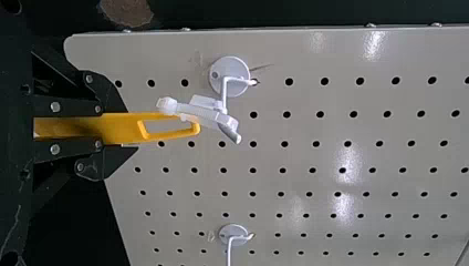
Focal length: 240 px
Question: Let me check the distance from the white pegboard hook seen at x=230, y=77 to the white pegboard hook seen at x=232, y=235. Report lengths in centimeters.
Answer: 17.9

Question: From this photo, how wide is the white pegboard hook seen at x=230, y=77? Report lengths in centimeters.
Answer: 3.2

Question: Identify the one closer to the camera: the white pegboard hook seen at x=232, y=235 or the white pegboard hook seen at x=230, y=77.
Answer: white pegboard hook seen at x=230, y=77

